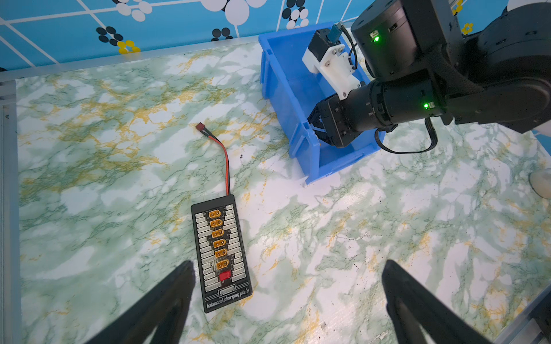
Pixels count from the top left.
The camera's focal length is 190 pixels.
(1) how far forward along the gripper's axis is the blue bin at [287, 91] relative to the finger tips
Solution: Approximately 24.5 centimeters.
